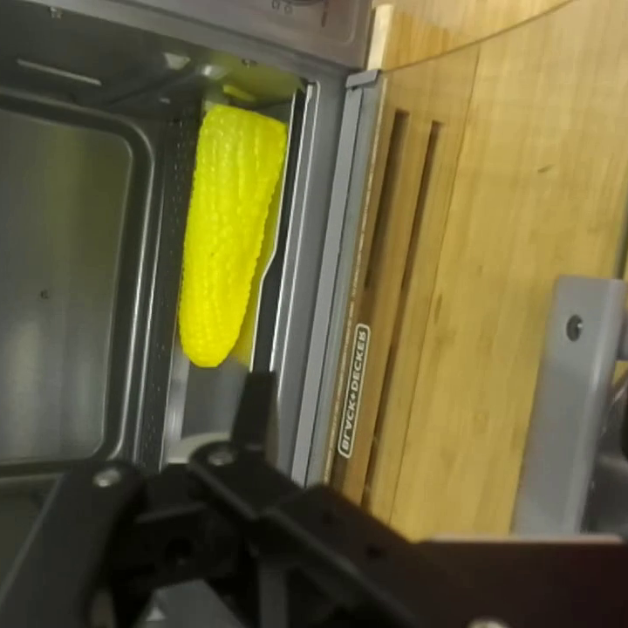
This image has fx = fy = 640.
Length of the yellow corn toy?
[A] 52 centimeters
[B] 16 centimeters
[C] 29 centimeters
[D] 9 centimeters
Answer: [B]
